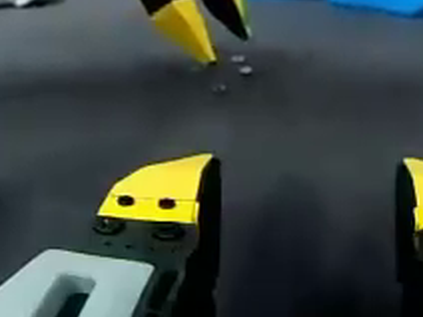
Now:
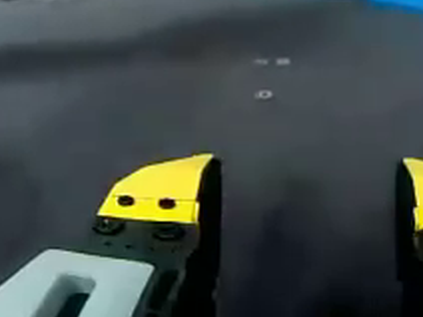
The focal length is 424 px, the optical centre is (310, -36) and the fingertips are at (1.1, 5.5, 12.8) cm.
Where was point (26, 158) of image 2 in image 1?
[9, 169]
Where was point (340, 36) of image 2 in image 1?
[304, 38]
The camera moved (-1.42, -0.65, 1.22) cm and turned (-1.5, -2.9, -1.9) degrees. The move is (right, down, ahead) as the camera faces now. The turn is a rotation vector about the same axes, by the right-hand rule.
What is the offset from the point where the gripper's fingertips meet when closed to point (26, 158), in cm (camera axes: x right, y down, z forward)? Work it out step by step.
In image 1: (9, 169)
Lens distortion: too large to triangulate
Depth ≈ 17.1 cm
Right of the camera ≈ -15.1 cm
Down from the camera ≈ 10.4 cm
From the fingertips = (right, down, depth) - fingertips = (-15.1, 10.4, 17.1) - (1.1, 5.5, 12.8) = (-16.2, 4.9, 4.3) cm
Is that point where the fingertips would close? no
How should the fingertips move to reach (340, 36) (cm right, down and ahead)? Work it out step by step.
In image 1: (304, 38)
Lens distortion: small
Corrected for the turn = (304, 38) rotated by (1.5, 2.9, 1.9) degrees = (323, 27)
Parallax in x = 323 - 340 = -17 px
Pixels from centre = 323 - 310 = 13 px
Depth = (focal length · move right - pixels from centre · move ahead) / parallax = (424 · (-1.42) - 13 · 1.22) / (-17) = (-602.08 - 15.86) / (-17) = -617.94 / (-17) = 36.3 cm
Right of the camera = (x - centre x) · depth / focal length = (340 - 310) · 36.3 / 424 = 2.6 cm
Down from the camera = (y - centre y) · depth / focal length = (36 - (-36)) · 36.3 / 424 = 6.2 cm
From the fingertips = (right, down, depth) - fingertips = (2.6, 6.2, 36.3) - (1.1, 5.5, 12.8) = (1.5, 0.7, 23.5) cm
Is that point where the fingertips would close? no
